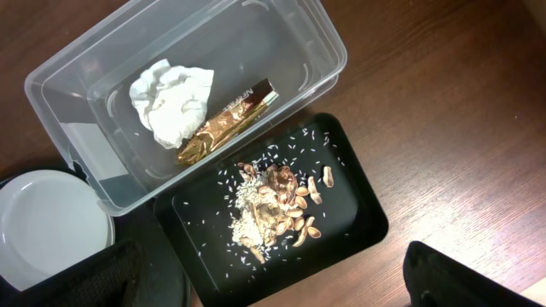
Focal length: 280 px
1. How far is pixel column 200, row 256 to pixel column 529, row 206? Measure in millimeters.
475 millimeters
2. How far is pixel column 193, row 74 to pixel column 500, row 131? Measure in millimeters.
434 millimeters
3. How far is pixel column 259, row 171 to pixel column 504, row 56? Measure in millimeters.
379 millimeters
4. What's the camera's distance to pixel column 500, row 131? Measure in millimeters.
387 millimeters
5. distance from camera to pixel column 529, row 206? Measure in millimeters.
388 millimeters
